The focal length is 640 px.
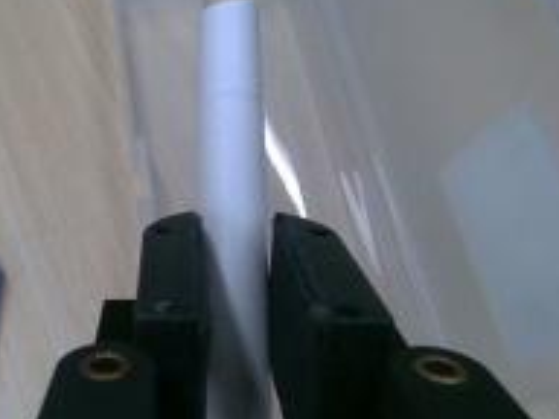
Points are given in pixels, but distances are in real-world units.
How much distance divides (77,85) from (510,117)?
139 mm

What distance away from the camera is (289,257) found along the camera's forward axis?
0.278 ft

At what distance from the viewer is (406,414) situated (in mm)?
65

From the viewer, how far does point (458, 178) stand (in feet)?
0.576

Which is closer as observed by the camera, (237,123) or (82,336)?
(237,123)

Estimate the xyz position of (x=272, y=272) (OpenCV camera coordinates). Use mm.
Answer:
(-1, 9, 91)

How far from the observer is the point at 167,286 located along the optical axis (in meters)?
0.075

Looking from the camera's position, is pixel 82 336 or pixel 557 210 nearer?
pixel 557 210

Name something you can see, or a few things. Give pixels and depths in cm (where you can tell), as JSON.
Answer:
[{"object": "clear plastic pencil case", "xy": [490, 132]}, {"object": "white pen", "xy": [231, 146], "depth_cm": 9.2}]

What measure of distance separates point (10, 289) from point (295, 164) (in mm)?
102

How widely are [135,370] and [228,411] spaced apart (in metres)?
0.023

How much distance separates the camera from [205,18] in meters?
0.102

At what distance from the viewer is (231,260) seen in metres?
0.088

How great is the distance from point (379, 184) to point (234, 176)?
0.137m

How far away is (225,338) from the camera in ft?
0.282

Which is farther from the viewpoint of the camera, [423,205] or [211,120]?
[423,205]

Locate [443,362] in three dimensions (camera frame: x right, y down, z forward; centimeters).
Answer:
(1.7, 1.7, 7.2)

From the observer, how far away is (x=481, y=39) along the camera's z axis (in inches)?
6.57
